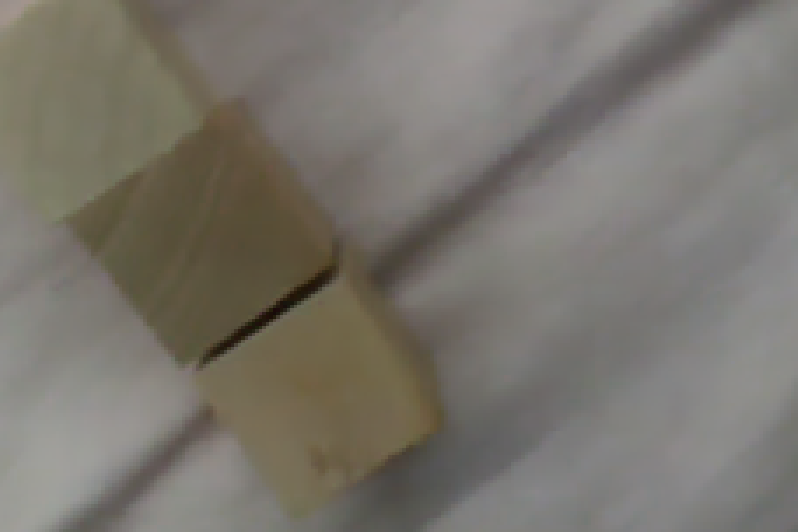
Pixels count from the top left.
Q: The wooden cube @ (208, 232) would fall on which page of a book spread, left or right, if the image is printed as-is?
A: left
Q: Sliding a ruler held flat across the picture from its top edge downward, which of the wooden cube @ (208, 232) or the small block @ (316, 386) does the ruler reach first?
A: the wooden cube
